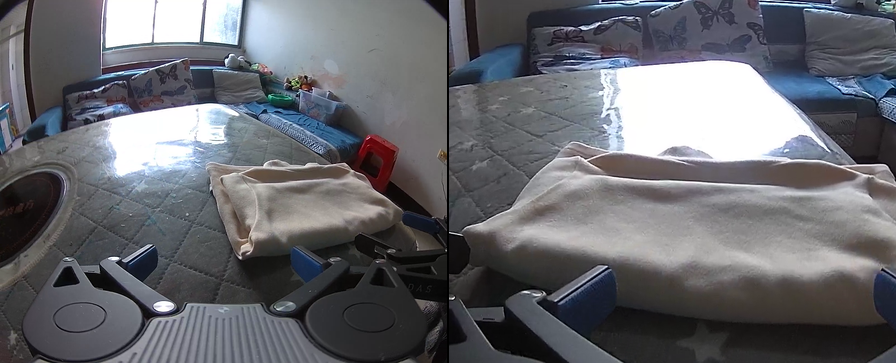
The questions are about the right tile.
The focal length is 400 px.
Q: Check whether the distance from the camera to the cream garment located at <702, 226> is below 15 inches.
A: Yes.
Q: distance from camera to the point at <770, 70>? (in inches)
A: 79.9 inches.
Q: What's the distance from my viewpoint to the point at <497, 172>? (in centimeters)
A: 35.2 centimeters.
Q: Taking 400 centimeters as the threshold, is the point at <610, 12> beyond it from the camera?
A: No.
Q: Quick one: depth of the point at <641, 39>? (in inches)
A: 78.5 inches.
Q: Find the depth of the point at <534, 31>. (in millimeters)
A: 1942 millimeters.
